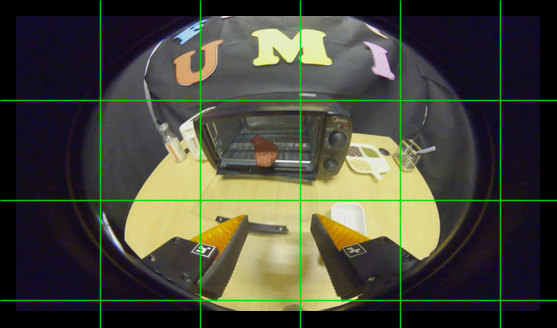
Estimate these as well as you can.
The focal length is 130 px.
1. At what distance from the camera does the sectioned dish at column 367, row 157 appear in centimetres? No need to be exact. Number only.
38
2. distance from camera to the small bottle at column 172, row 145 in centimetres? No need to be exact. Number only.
38
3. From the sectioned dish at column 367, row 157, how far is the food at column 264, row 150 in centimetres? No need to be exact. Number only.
34
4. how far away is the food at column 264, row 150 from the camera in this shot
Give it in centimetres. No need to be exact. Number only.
33
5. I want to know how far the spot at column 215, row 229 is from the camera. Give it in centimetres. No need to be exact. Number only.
10
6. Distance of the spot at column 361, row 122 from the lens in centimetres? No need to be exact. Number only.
58
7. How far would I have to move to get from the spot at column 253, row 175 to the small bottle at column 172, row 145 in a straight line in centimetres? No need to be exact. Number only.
37
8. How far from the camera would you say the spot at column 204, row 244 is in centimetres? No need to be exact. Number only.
7
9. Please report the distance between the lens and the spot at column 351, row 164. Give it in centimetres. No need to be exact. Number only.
36
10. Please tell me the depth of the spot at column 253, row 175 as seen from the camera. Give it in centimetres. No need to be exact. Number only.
37
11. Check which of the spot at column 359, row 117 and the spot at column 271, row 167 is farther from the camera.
spot at column 359, row 117
